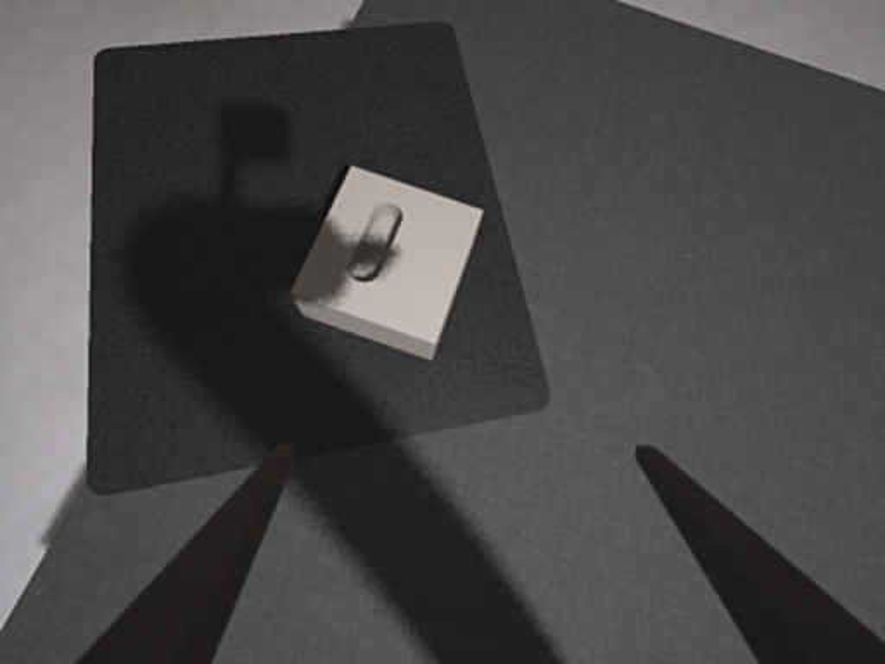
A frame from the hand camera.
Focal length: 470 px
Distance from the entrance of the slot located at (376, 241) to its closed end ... 2.0 centimetres
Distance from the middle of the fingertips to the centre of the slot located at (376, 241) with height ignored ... 18.2 centimetres
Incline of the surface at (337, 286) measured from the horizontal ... 0 deg
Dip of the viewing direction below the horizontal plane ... 72 deg
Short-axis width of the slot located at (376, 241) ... 2.6 centimetres
